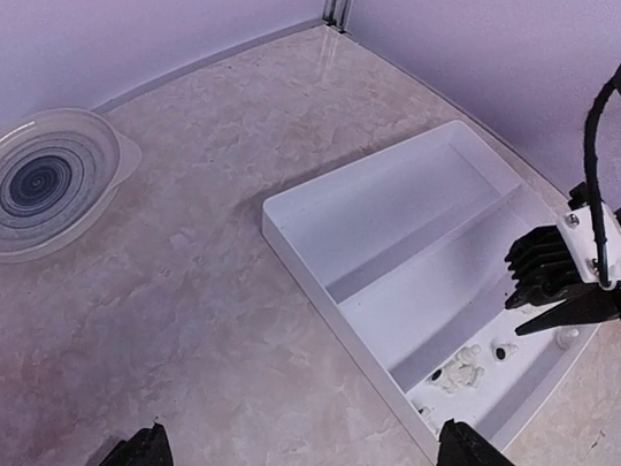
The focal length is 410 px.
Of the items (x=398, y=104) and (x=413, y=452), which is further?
(x=398, y=104)

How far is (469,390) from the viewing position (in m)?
0.293

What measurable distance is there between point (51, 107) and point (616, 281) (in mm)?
527

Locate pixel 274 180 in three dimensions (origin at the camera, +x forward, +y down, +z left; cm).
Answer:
(38.8, -5.1, 3.5)

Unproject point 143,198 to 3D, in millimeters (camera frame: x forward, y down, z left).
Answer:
(353, -33, 154)

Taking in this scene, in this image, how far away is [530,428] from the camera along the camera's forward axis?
28.2cm

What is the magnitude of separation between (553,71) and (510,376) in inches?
15.46

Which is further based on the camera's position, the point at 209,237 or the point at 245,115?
the point at 245,115

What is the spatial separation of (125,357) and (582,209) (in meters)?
0.309

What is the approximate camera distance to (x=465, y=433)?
0.082 metres

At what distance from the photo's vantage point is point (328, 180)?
0.362 metres

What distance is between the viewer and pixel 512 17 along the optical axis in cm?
44.2

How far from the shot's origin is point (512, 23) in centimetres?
44.7

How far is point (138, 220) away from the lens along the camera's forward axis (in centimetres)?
33.8

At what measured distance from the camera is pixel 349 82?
1.644ft

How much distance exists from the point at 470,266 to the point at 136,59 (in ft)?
1.457

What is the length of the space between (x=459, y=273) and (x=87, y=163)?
1.211 feet

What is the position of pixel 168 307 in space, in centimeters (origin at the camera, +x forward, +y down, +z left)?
(29.9, 5.8, 11.0)

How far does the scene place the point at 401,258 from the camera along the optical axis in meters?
0.357

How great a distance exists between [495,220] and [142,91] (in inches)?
17.11

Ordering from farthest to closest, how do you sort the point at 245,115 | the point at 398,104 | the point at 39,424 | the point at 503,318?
the point at 398,104, the point at 245,115, the point at 503,318, the point at 39,424

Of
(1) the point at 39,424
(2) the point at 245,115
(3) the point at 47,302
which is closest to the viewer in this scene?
(1) the point at 39,424
